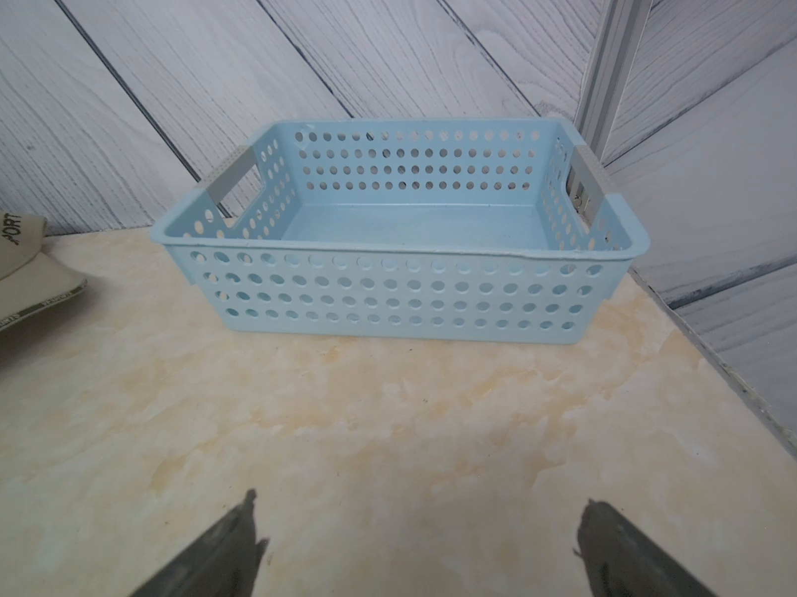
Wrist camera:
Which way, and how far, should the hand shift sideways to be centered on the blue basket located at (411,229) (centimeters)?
1.4 cm to the left
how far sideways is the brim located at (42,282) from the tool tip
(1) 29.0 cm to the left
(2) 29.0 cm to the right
1
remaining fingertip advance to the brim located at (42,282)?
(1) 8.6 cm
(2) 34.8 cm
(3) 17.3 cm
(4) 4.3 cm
3
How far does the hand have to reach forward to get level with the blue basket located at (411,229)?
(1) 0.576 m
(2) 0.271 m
2
